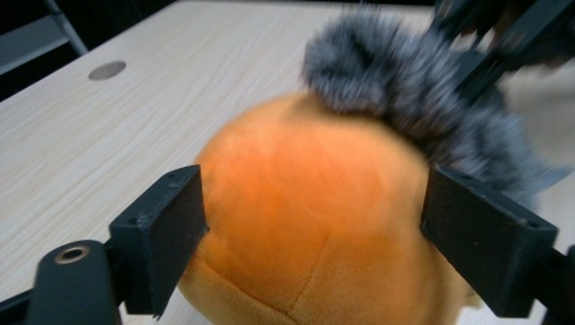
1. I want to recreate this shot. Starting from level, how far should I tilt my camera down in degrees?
~47 degrees.
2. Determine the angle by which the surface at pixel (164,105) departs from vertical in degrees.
~90 degrees.
